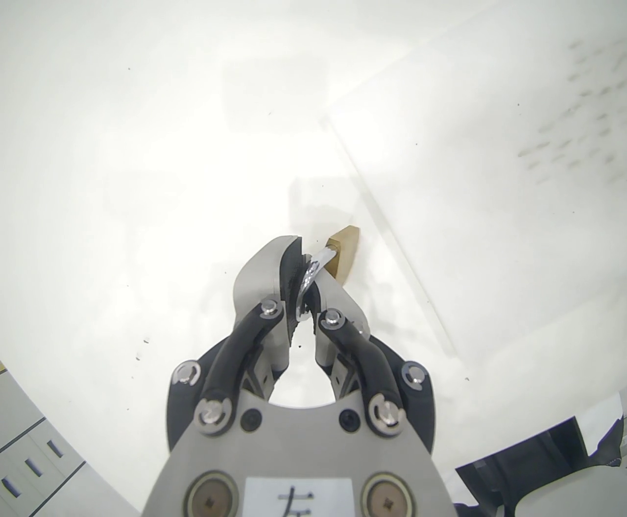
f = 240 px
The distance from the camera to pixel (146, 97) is 159 mm.
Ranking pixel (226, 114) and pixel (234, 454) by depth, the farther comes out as pixel (226, 114).
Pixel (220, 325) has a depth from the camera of 195 mm.
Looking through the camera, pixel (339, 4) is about 132 mm away.
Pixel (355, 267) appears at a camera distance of 169 mm.
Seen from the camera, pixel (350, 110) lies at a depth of 145 mm.
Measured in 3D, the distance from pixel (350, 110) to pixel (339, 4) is 63 mm.
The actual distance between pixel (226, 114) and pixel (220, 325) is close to 159 mm.
